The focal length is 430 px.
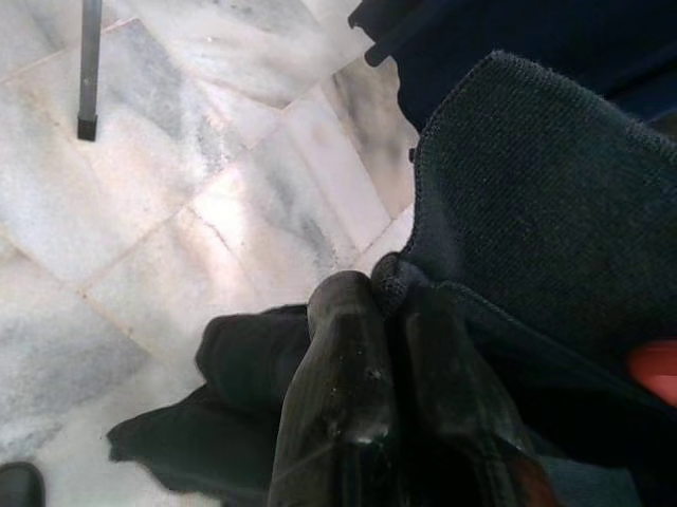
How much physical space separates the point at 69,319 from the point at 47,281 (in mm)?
59

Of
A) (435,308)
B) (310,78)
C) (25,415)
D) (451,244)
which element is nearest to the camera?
(435,308)

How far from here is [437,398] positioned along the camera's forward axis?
60mm

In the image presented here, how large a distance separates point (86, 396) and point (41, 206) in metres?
0.267

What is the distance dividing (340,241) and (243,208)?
20.2 cm

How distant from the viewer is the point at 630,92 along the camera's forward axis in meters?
0.533

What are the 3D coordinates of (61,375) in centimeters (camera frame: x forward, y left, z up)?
(57.2, 37.3, -16.0)

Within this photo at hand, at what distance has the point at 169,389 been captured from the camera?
0.639 m

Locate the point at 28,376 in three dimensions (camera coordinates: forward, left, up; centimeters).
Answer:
(55.3, 40.4, -15.6)

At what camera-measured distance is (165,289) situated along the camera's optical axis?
0.653 m

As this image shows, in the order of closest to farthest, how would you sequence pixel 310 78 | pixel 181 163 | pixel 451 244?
pixel 451 244 → pixel 181 163 → pixel 310 78

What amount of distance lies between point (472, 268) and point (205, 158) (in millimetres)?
683

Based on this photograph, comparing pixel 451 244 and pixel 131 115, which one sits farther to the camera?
pixel 131 115

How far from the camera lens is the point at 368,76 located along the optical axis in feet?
3.058

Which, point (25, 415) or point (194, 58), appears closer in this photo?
point (25, 415)

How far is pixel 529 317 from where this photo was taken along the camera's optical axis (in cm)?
10.7

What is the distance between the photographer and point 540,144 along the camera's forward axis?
8.7 cm

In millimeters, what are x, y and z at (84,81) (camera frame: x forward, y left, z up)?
(564, 340, 231)

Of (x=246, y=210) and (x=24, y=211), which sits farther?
(x=246, y=210)

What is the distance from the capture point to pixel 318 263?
2.665 feet

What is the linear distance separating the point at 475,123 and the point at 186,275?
2.118 feet

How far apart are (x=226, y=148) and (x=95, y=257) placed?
0.274m

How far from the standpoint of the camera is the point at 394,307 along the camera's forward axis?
3.25 inches
